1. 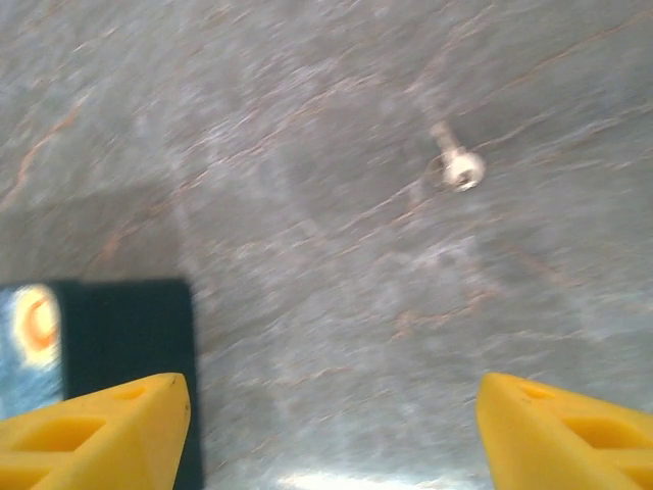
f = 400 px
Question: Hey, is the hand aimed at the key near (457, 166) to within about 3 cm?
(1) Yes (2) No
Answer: (2) No

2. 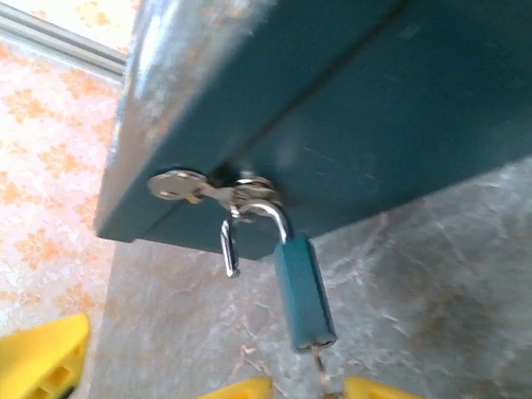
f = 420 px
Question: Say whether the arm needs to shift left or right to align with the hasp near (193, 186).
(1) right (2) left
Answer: (2) left

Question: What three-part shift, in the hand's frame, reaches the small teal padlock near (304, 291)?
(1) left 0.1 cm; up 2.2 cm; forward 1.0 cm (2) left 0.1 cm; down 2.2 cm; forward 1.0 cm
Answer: (1) left 0.1 cm; up 2.2 cm; forward 1.0 cm

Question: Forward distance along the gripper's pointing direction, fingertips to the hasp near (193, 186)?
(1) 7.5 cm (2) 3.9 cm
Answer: (2) 3.9 cm

